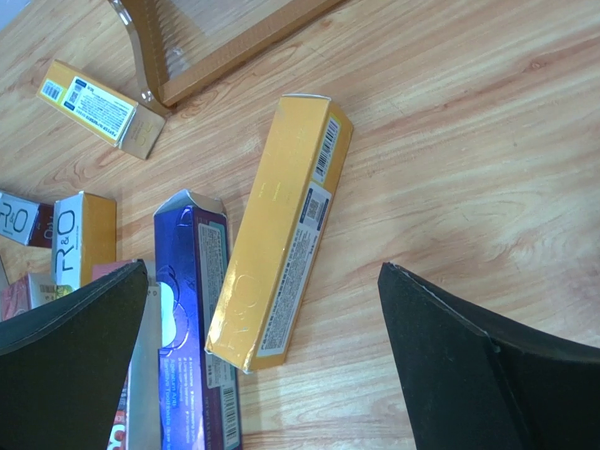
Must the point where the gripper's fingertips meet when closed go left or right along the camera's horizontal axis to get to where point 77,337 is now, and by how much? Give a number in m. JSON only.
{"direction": "left", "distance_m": 0.038}

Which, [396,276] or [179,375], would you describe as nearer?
[396,276]

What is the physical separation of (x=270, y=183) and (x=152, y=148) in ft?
0.625

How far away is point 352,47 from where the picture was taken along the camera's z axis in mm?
320

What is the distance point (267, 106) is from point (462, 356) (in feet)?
0.964

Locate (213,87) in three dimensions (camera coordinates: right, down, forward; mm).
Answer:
(-83, -131, 378)

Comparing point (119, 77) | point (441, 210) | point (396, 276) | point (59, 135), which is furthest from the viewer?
point (59, 135)

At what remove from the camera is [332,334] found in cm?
28.5

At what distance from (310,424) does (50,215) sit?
0.349 metres

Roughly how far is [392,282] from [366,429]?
17.0 cm

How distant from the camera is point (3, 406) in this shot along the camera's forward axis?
0.064 meters

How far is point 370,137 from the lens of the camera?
0.300 metres

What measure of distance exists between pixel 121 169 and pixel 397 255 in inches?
11.90

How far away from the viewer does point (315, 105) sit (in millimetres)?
267

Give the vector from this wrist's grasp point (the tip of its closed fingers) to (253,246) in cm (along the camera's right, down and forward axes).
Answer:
(-1.7, -0.2, 11.9)

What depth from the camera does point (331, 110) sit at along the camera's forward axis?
26.7cm

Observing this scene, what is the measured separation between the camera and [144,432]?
306 millimetres

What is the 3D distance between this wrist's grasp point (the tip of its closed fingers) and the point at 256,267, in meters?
0.117

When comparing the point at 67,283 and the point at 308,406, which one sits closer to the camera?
the point at 308,406

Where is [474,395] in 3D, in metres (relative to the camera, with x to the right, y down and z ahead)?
(0.035, 0.035, 0.085)

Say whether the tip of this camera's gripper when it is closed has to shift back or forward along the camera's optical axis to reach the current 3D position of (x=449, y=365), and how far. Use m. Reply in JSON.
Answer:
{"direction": "back", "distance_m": 0.053}

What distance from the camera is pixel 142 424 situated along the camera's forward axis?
1.007ft

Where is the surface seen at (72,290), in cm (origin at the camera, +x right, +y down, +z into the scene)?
(-21.1, 6.1, 35.6)

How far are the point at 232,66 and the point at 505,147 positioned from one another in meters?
0.231

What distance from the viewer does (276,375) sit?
296 millimetres

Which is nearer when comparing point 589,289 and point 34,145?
point 589,289

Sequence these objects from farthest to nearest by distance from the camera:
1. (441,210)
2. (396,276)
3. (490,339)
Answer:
(441,210)
(396,276)
(490,339)
